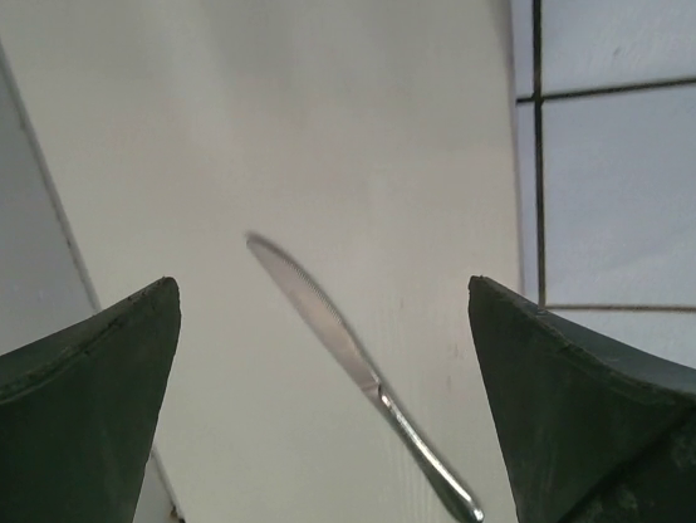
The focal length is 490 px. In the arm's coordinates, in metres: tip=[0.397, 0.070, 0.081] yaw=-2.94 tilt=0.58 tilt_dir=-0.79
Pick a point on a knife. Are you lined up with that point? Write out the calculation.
Knife: at (314, 304)
Spot straight below the gripper: (377, 217)
Gap right in the image ≈ -0.029 m
Gap up in the image ≈ -0.048 m
Image right, in the arm's axes = (cos(yaw), sin(yaw)) = (cos(-2.94), sin(-2.94)) = (-0.980, -0.200)
Image up, in the arm's axes = (-sin(yaw), cos(yaw)) = (0.200, -0.980)
Move = gap right × image right + gap up × image up = -0.029 × (-0.980, -0.200) + (-0.048) × (0.200, -0.980) = (0.019, 0.053) m
Target = tip + move = (0.397, 0.070) + (0.019, 0.053) = (0.416, 0.123) m
Distance to move = √(0.019² + 0.053²) = 0.056 m
Lined up (within 0.02 m)? 0.056 ≥ 0.02, so no
